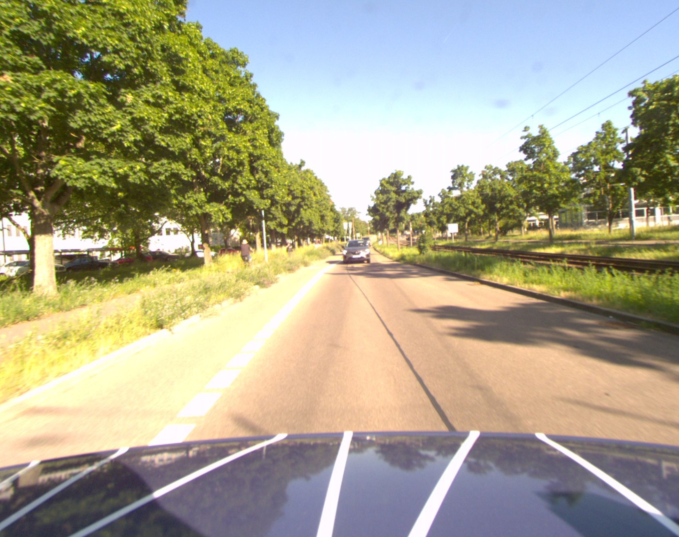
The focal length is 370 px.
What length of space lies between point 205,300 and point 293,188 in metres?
23.9

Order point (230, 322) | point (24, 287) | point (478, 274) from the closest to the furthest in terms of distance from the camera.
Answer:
point (230, 322) → point (478, 274) → point (24, 287)

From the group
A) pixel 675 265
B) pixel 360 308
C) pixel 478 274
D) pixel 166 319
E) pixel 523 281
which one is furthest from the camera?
pixel 675 265

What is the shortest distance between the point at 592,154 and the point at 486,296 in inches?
1507

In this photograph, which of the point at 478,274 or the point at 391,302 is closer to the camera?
the point at 391,302

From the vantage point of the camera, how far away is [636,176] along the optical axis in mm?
16364

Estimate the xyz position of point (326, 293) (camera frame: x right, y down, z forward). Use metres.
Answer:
(-0.40, 0.78, 12.22)

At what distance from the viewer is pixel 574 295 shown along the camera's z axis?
8.21 m

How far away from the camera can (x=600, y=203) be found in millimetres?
41457

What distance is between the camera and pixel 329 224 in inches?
2703

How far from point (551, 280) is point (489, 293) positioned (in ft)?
6.22

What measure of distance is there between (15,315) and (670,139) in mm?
24848

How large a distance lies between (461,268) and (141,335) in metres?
11.2

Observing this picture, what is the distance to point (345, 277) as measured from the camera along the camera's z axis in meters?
16.8

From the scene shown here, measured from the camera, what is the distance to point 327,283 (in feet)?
49.0

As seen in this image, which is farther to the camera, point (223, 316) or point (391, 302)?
point (391, 302)

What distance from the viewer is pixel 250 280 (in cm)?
1328

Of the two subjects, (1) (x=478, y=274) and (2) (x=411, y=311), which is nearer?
(2) (x=411, y=311)

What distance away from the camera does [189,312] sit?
25.9ft

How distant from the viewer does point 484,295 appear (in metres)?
10.1

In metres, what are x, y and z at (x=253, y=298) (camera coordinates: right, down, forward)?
(-2.62, 0.93, 11.74)

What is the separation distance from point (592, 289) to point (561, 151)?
24.7 m

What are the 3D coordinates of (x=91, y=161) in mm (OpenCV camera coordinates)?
(-6044, -2628, 9150)
